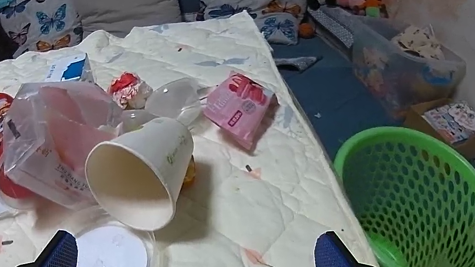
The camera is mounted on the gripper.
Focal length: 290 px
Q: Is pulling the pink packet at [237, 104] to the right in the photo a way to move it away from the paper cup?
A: yes
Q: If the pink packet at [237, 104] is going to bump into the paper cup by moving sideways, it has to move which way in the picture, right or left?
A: left
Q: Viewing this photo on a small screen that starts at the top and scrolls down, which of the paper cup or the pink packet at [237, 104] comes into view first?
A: the pink packet
